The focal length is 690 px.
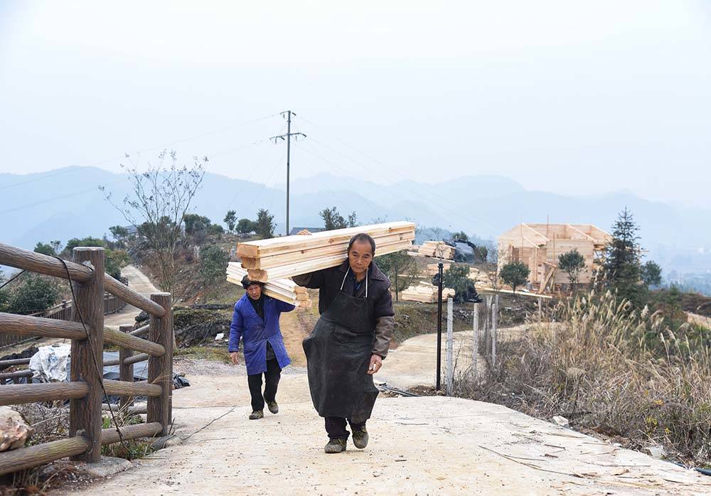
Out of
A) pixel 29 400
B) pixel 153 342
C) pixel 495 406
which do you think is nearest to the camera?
pixel 29 400

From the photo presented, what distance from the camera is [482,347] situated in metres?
11.5

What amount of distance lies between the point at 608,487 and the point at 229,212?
151ft

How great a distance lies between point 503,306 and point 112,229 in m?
34.7

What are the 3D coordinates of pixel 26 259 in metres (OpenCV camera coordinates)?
(-1.87, 0.07, 3.92)

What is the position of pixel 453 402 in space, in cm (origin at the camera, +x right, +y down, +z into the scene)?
(131, 205, 915)

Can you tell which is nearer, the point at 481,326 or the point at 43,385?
the point at 43,385

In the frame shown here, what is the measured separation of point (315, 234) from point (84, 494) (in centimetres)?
294

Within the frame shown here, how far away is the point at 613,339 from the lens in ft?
31.8

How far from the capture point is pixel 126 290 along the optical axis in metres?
5.21

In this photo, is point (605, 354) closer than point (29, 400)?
No

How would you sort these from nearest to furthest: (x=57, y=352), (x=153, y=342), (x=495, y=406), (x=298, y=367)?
(x=153, y=342) < (x=495, y=406) < (x=57, y=352) < (x=298, y=367)

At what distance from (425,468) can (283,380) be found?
9.46 meters

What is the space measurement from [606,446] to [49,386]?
4.64 m

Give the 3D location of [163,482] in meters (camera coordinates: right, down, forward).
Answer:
(-1.20, 1.48, 4.33)

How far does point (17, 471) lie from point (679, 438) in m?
6.20

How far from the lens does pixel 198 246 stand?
36844 mm

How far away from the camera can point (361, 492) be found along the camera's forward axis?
411 centimetres

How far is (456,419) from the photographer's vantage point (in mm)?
7656

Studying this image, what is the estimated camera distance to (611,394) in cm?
817

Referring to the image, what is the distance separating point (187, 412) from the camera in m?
8.52

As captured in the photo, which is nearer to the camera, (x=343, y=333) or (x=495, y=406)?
(x=343, y=333)

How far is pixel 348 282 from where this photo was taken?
5.61 meters
